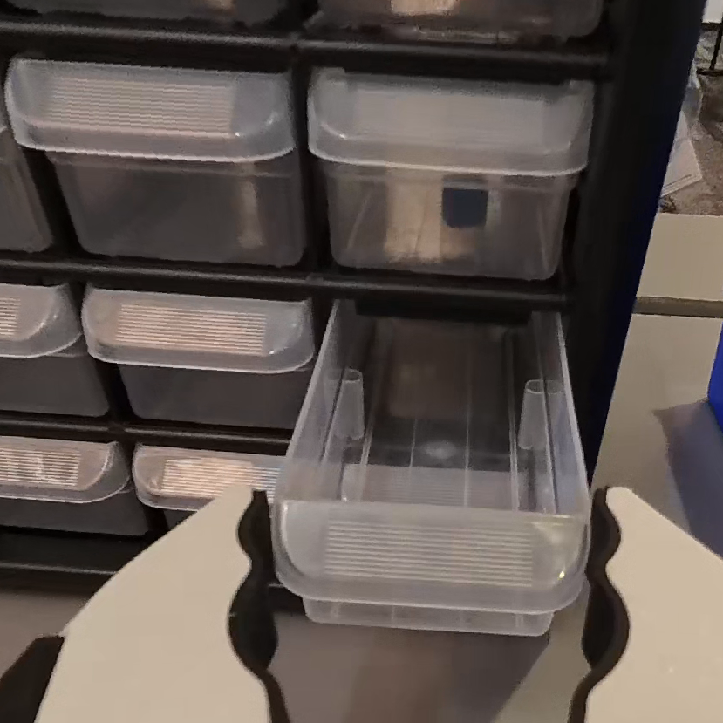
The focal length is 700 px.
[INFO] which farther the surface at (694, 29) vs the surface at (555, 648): surface at (555, 648)
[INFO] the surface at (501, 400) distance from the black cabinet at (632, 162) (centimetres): 6
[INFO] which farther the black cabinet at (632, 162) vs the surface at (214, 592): black cabinet at (632, 162)
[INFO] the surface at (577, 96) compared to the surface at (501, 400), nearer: surface at (577, 96)
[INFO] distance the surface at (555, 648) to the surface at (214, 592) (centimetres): 15
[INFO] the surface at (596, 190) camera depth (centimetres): 15
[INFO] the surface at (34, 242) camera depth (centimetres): 19
